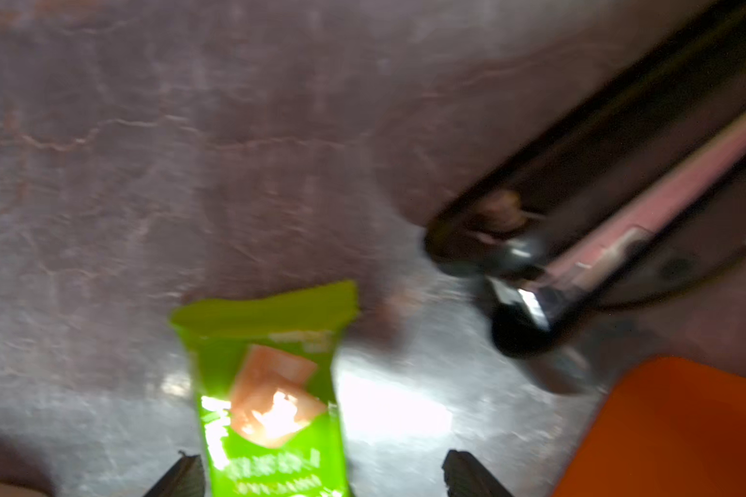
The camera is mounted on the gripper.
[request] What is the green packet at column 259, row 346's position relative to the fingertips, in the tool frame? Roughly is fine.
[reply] left: 2cm, up: 3cm and forward: 1cm
